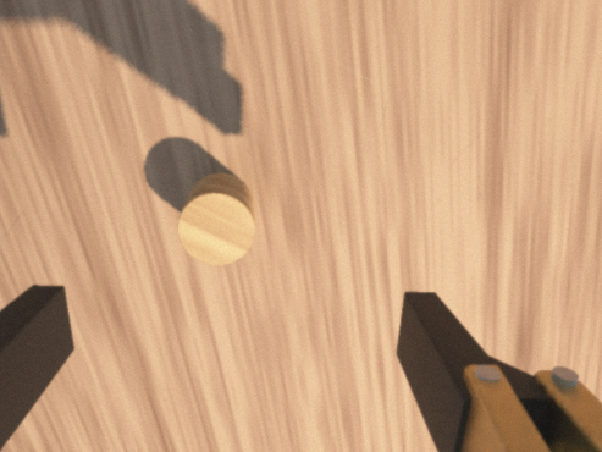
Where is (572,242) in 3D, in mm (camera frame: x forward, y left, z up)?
(248, -143, -9)

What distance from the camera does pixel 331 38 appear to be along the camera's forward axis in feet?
0.66

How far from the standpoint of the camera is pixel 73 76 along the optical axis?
0.20 meters

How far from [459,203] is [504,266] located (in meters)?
0.05

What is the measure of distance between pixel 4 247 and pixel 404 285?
0.20 meters

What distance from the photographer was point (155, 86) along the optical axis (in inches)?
7.91

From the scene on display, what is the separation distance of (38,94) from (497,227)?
0.23 meters

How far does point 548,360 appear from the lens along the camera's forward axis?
272mm

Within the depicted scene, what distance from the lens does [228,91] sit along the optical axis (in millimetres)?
205

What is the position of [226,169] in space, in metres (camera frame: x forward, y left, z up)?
(0.216, 0.035, 0.027)

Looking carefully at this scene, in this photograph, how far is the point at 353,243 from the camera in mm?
235

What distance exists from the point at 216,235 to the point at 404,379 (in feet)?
0.49

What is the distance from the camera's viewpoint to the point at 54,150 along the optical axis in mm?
205

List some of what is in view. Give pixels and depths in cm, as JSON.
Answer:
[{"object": "cylinder", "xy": [217, 220], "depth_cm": 18.5}]

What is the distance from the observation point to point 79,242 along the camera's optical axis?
220 mm
